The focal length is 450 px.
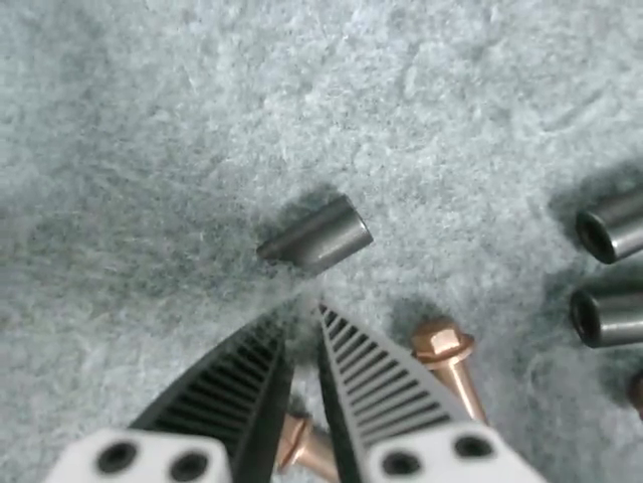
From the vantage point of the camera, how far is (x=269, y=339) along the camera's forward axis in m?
0.115

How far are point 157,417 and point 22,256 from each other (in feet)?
0.358

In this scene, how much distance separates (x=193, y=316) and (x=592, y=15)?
0.540ft

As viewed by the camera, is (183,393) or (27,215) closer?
(183,393)

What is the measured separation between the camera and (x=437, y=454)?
70 mm

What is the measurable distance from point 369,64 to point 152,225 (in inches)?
3.59

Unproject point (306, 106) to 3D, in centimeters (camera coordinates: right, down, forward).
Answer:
(-0.5, -4.6, 15.2)

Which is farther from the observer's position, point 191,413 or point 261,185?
point 261,185

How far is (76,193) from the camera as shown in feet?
0.519

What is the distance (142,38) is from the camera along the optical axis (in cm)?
15.7

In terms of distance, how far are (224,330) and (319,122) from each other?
0.077m

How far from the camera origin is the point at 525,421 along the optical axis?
0.146m

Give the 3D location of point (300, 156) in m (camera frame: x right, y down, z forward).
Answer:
(-0.007, -0.029, 0.151)

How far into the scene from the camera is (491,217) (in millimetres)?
147

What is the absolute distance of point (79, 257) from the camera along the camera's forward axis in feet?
0.518

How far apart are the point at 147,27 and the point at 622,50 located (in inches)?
6.24

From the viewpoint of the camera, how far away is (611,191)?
0.476ft

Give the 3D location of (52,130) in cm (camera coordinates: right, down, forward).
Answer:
(-9.4, -3.9, 15.9)

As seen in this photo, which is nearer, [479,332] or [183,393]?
[183,393]

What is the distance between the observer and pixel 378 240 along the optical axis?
0.491 ft

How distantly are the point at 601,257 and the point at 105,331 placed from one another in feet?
0.535
